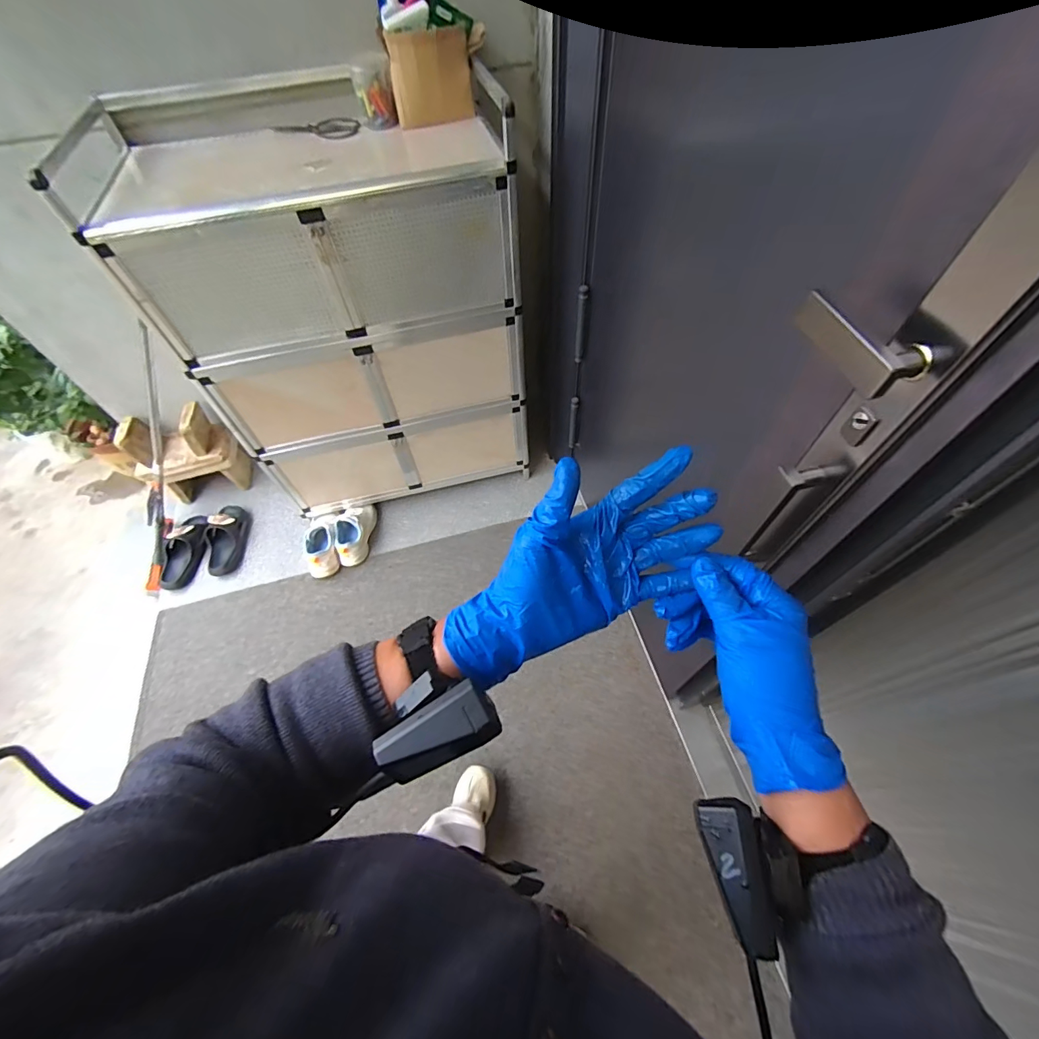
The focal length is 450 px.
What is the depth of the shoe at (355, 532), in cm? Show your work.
Opposite edges: (355, 507), (355, 567)
True span across the view ≈ 20.6 cm
Span in pixels = 567 − 507 = 60 px
Distance = focal length × true span ÷ span in pixels = 450 × 20.6 ÷ 60 = 154.5 cm
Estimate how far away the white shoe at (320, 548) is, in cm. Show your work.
Opposite edges: (314, 520), (327, 578)
True span across the view ≈ 20.7 cm
Span in pixels = √((327 − 314)² + (578 − 520)²) = 59 px
Distance = focal length × true span ÷ span in pixels = 450 × 20.7 ÷ 59 = 157.9 cm
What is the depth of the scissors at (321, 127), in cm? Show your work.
Opposite edges: (270, 127), (361, 127)
True span across the view ≈ 21.4 cm
Span in pixels = 361 − 270 = 91 px
Distance = focal length × true span ÷ span in pixels = 450 × 21.4 ÷ 91 = 105.8 cm
